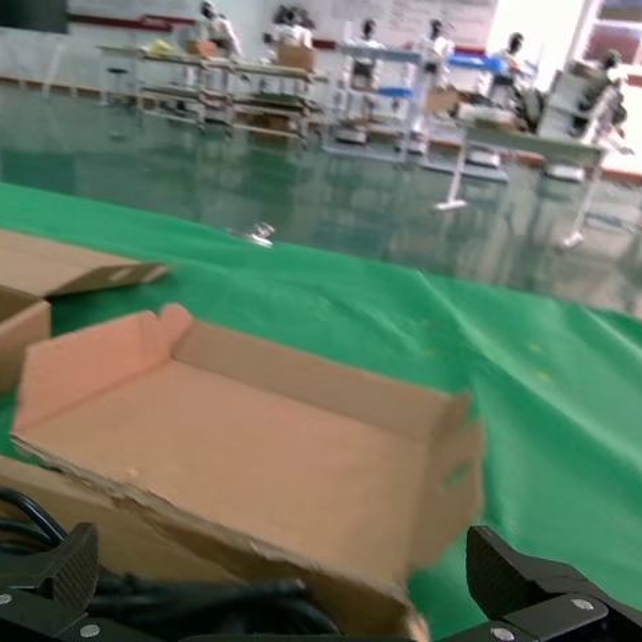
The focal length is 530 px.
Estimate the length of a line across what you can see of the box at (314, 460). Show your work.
Actual span ~ 25.2 cm
Opposite edges: (25, 369), (477, 512)
Apparent span = sqrt((477 - 25)**2 + (512 - 369)**2) = 474 px
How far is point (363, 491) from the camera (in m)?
0.300
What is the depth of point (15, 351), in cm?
38.0
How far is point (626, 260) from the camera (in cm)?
312.3
